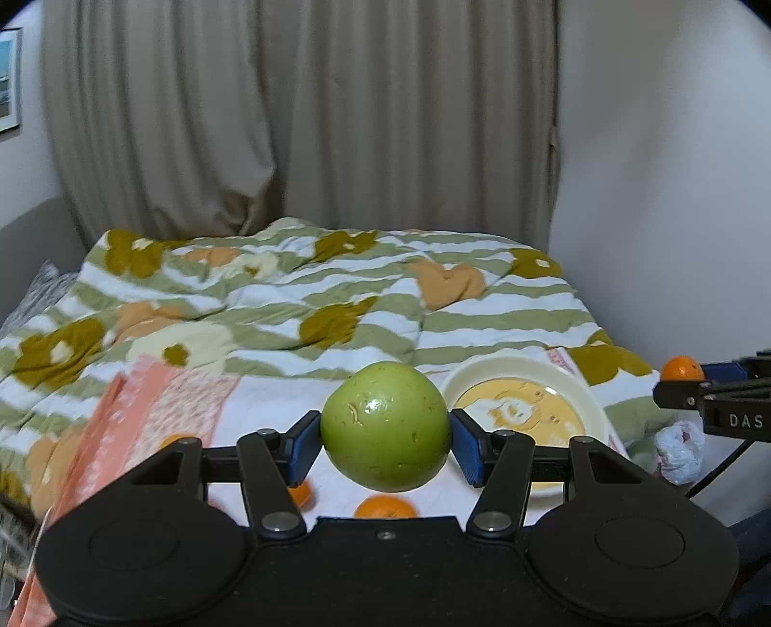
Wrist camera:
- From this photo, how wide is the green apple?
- around 5.0 cm
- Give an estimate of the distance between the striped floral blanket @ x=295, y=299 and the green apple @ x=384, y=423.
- around 85.1 cm
